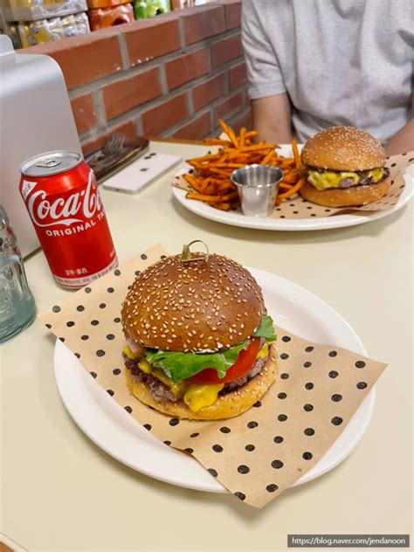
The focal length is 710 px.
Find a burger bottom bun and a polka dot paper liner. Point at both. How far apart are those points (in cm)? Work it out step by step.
Burger bottom bun: pixel (221, 403), depth: about 51.6 cm
Polka dot paper liner: pixel (243, 437), depth: about 50.4 cm
Gap in the image plane: about 2.6 cm
Depth gap = 51.6 - 50.4 = 1.2 cm
Straight-line distance = sqrt(gap in the image plane^2 + depth gap^2) = sqrt(2.6^2 + 1.2^2) = 2.9 cm
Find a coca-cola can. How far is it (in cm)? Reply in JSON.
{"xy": [67, 217], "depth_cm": 61.0}
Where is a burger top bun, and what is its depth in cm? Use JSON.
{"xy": [192, 304], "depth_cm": 52.1}
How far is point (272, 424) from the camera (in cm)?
51.1
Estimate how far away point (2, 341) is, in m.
0.606
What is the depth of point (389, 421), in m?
0.506
